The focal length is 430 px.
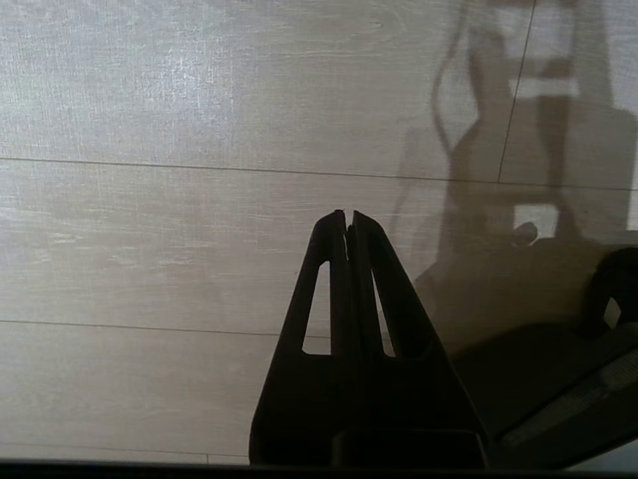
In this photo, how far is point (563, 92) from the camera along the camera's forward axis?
417mm

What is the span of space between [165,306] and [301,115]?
0.879ft

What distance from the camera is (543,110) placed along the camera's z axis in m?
0.42

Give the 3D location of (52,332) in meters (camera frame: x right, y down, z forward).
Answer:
(-0.324, 0.113, 0.512)

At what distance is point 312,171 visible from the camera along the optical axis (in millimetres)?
443

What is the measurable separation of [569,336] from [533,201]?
6.48 inches

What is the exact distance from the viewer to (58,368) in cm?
53.1

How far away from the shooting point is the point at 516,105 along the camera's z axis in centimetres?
42.1

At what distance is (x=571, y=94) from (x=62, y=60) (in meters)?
0.49

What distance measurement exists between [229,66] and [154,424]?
0.46m

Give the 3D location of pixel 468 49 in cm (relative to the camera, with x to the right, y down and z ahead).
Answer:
(13.9, -17.6, 40.3)

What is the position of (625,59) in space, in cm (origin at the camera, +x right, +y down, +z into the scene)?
(28.5, -16.8, 40.7)

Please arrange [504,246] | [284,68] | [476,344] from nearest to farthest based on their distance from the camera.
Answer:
[284,68] → [504,246] → [476,344]

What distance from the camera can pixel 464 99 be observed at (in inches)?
16.49

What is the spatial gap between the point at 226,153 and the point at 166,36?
11.9 cm

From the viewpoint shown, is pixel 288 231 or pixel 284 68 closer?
pixel 284 68

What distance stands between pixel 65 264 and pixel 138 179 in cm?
14.0

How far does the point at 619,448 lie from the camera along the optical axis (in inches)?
10.19

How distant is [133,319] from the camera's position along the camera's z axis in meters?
0.51

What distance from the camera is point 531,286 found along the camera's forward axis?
0.49m

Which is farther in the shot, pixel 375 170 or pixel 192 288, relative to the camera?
pixel 192 288

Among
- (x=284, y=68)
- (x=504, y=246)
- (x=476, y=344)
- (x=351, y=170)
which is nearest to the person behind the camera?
(x=284, y=68)

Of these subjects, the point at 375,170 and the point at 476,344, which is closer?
the point at 375,170
